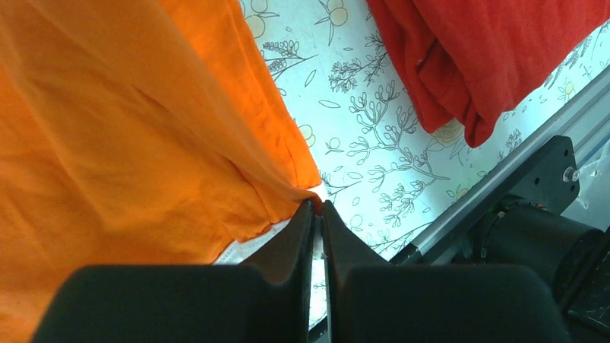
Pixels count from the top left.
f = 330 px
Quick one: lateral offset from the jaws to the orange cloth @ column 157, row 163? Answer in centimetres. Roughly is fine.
Left 7cm.
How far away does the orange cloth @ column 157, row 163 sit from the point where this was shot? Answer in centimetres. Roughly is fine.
14cm.
